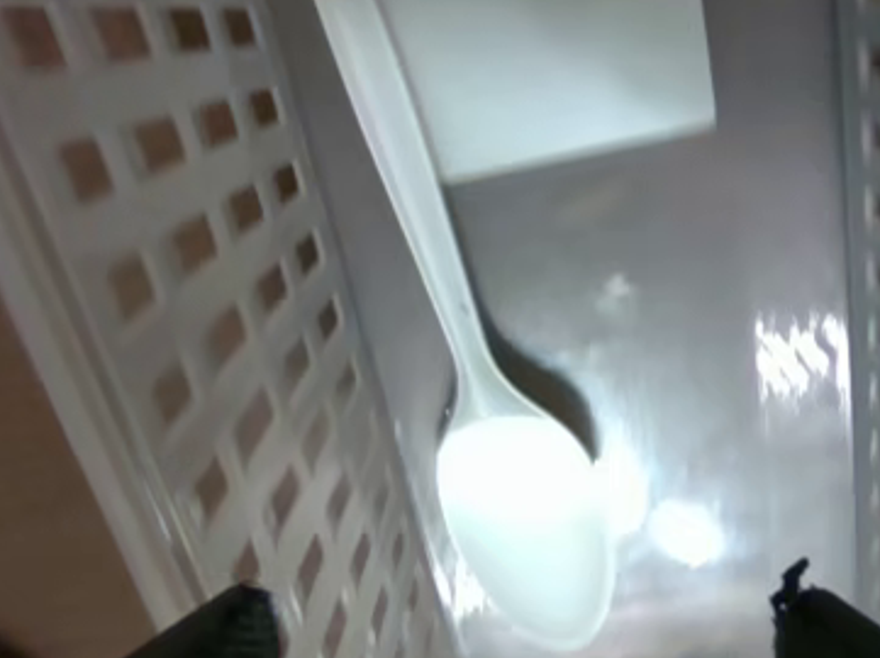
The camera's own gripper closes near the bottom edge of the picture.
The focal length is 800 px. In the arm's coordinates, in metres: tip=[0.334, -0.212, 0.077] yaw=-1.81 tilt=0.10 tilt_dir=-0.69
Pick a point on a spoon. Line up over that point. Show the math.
Spoon: at (515, 466)
Where the gripper would land: (496, 364)
Gap right in the image ≈ 0.005 m
Gap up in the image ≈ -0.025 m
Image right, in the arm's axes = (cos(yaw), sin(yaw)) = (cos(-1.81), sin(-1.81)) = (-0.237, -0.972)
Image up, in the arm's axes = (-sin(yaw), cos(yaw)) = (0.972, -0.237)
Move = gap right * image right + gap up * image up = 0.005 * (-0.237, -0.972) + (-0.025) * (0.972, -0.237) = (-0.025, 0.001) m
New position = tip + move = (0.334, -0.212) + (-0.025, 0.001) = (0.309, -0.211) m
Length of the move = sqrt((-0.025)^2 + 0.001^2) = 0.025 m
Already lined up (within 0.02 m)? 0.025 >= 0.02, so no
